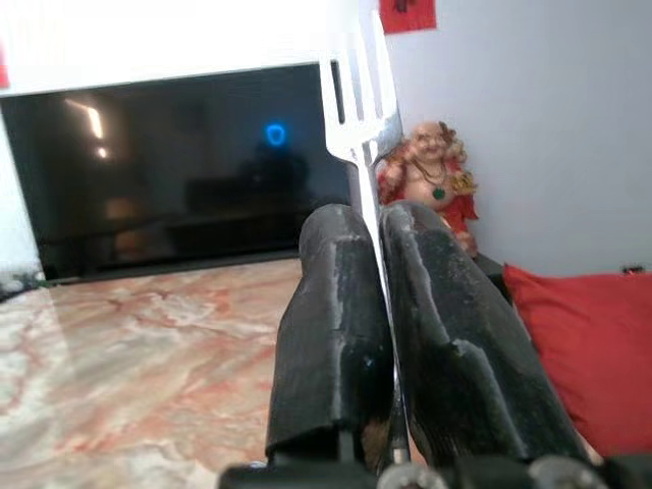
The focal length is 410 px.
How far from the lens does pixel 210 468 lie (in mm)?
339

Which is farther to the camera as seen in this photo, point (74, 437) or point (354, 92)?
point (74, 437)

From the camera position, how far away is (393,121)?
0.117 m

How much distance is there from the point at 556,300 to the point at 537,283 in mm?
49

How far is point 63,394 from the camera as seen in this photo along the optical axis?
484 mm

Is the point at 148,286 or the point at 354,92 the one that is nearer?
the point at 354,92

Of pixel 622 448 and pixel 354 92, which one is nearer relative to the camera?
pixel 354 92

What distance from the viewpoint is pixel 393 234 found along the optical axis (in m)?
0.081

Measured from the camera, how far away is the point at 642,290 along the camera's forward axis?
0.829 m

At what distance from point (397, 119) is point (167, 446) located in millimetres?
378

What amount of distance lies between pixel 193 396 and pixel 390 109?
0.426m

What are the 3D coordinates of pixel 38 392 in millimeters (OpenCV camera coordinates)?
(-353, 186, 496)

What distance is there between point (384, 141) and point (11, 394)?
23.46 inches

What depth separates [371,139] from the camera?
11.5 centimetres

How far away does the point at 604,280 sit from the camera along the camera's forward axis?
2.810 feet

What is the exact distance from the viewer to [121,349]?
1.932ft

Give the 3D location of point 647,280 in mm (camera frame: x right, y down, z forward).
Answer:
(669, 84, 847)

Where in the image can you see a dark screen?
(173, 163)
